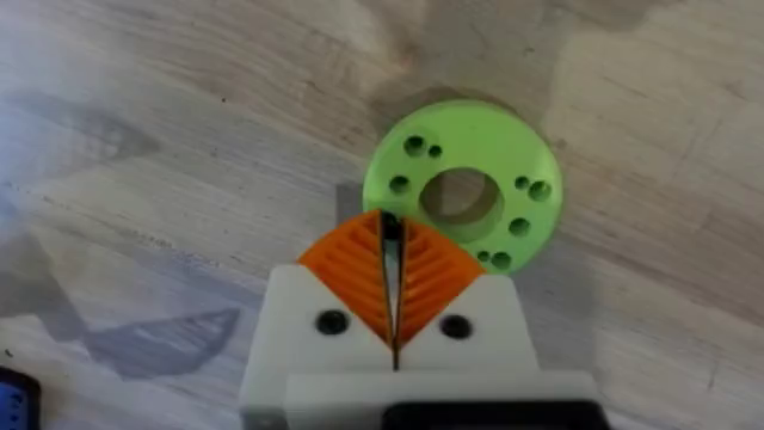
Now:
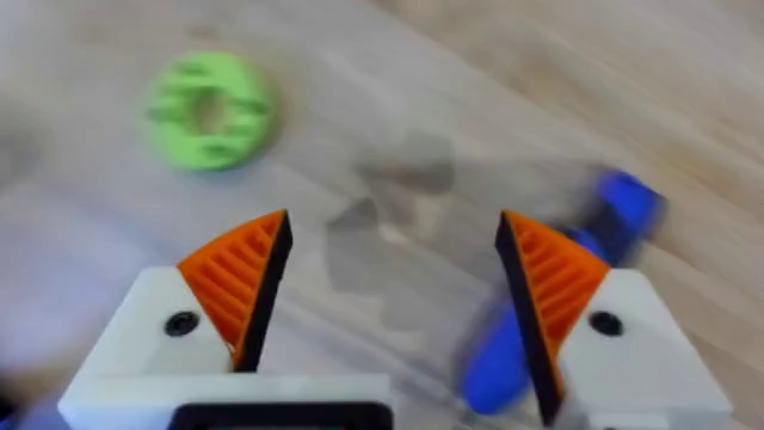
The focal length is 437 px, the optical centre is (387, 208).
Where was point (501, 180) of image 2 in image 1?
out of view
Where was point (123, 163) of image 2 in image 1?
hidden
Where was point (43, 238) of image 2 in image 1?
[230, 350]
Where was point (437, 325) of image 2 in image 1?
out of view
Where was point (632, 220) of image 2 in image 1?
out of view
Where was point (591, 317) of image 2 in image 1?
on the gripper
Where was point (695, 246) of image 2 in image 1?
out of view
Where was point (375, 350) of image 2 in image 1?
out of view
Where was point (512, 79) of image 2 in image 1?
out of view
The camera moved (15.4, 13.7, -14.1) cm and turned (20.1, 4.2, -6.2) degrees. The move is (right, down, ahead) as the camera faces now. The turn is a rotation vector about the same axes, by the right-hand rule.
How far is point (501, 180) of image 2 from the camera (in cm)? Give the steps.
Same point in image 1: out of view, so can't triangulate
Depth by eye ≈ 34.4 cm
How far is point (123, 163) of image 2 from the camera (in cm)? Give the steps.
Same point in image 1: hidden, so can't triangulate
Depth by eye ≈ 35.3 cm
